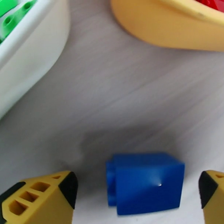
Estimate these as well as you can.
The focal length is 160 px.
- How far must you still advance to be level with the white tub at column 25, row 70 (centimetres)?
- 0.5cm
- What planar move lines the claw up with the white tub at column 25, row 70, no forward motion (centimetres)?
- left: 5.6cm; up: 7.3cm
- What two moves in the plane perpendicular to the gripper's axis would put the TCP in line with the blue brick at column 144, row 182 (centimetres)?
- right: 0.4cm; up: 2.0cm
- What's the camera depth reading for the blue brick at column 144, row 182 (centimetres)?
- 7.0cm
